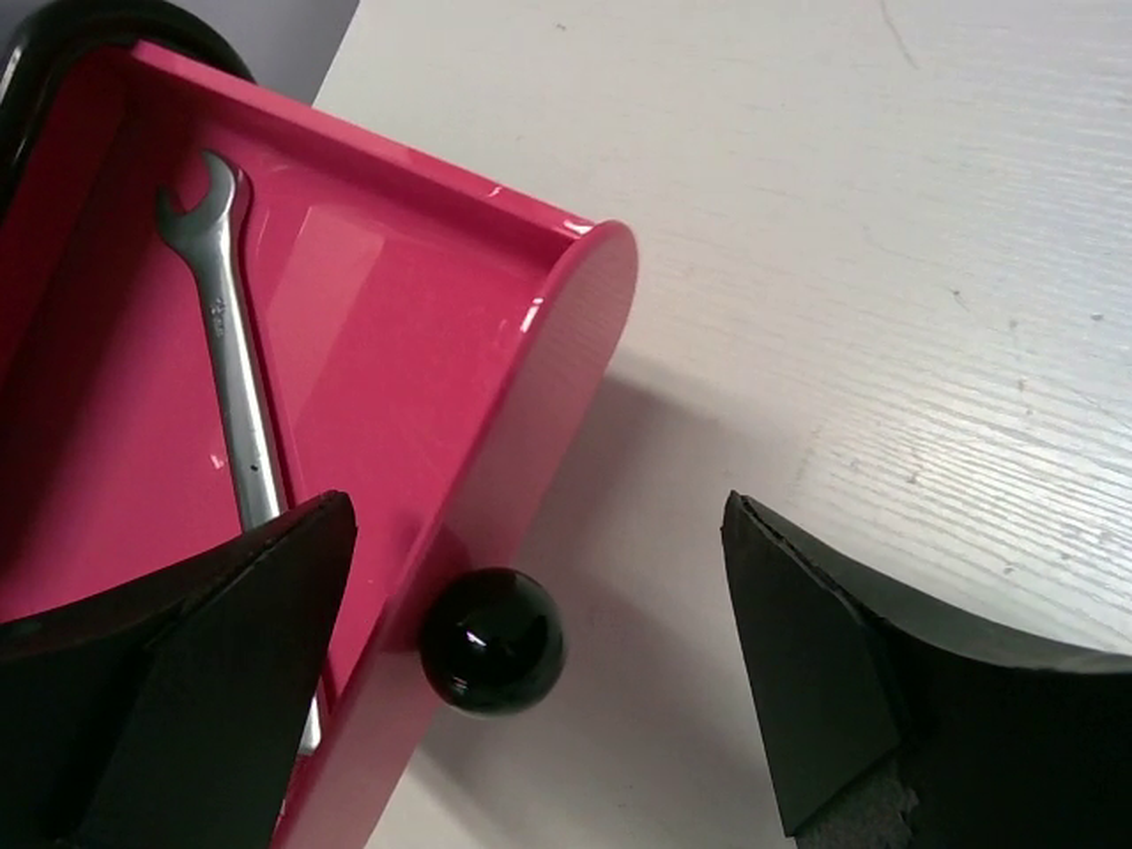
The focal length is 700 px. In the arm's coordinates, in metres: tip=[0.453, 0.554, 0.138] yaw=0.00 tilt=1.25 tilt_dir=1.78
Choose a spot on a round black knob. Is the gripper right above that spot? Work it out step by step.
Round black knob: at (492, 641)
Where the gripper would land: (537, 512)
Error right in the picture ≈ -0.003 m
Error up in the picture ≈ -0.027 m
Picture right, in the arm's axes = (cos(yaw), sin(yaw)) = (cos(0.00), sin(0.00)) = (1.000, 0.000)
Picture up, in the arm's axes = (-sin(yaw), cos(yaw)) = (0.000, 1.000)
Move = error right × picture right + error up × picture up = -0.003 × (1.000, 0.000) + (-0.027) × (0.000, 1.000) = (-0.003, -0.027) m
New position = tip + move = (0.453, 0.554) + (-0.003, -0.027) = (0.450, 0.527) m
Length of the move = √((-0.003)² + (-0.027)²) = 0.027 m
Lined up (within 0.02 m)? 0.027 ≥ 0.02, so no
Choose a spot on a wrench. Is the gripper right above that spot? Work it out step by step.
Wrench: at (239, 407)
Where the gripper would land: (537, 512)
Error right in the picture ≈ -0.085 m
Error up in the picture ≈ 0.032 m
Picture right, in the arm's axes = (cos(yaw), sin(yaw)) = (cos(0.00), sin(0.00)) = (1.000, 0.000)
Picture up, in the arm's axes = (-sin(yaw), cos(yaw)) = (0.000, 1.000)
Move = error right × picture right + error up × picture up = -0.085 × (1.000, 0.000) + 0.032 × (0.000, 1.000) = (-0.085, 0.032) m
New position = tip + move = (0.453, 0.554) + (-0.085, 0.032) = (0.368, 0.586) m
Length of the move = √((-0.085)² + 0.032²) = 0.091 m
Lined up (within 0.02 m)? 0.091 ≥ 0.02, so no
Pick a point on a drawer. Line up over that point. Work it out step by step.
Drawer: at (444, 319)
Where the gripper would land: (537, 512)
Error right in the picture ≈ -0.025 m
Error up in the picture ≈ 0.049 m
Picture right, in the arm's axes = (cos(yaw), sin(yaw)) = (cos(0.00), sin(0.00)) = (1.000, 0.000)
Picture up, in the arm's axes = (-sin(yaw), cos(yaw)) = (0.000, 1.000)
Move = error right × picture right + error up × picture up = -0.025 × (1.000, 0.000) + 0.049 × (0.000, 1.000) = (-0.025, 0.049) m
New position = tip + move = (0.453, 0.554) + (-0.025, 0.049) = (0.428, 0.603) m
Length of the move = √((-0.025)² + 0.049²) = 0.055 m
Lined up already (within 0.02 m)? 0.055 ≥ 0.02, so no
